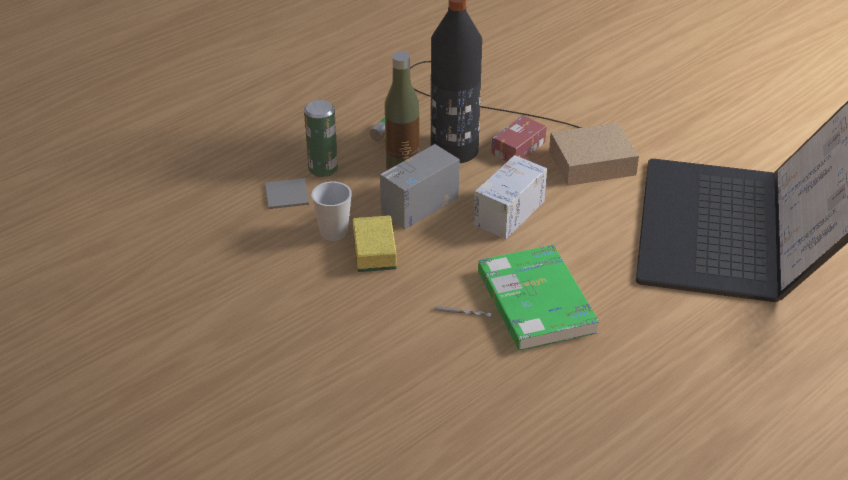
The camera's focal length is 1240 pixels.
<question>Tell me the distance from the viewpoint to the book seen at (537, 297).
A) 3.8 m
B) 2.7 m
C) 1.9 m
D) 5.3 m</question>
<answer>C</answer>
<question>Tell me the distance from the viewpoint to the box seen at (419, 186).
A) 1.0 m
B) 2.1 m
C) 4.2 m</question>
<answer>B</answer>
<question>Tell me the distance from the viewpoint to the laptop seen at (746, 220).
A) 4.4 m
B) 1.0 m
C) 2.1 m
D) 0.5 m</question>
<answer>C</answer>
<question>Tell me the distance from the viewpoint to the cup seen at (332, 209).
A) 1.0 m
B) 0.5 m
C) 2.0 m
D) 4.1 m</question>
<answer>C</answer>
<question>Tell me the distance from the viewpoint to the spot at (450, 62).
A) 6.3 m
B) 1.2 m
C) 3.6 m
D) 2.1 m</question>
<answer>D</answer>
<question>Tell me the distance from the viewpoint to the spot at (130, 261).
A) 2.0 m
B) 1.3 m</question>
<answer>A</answer>
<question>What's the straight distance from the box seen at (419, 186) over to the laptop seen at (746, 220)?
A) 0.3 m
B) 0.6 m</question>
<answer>B</answer>
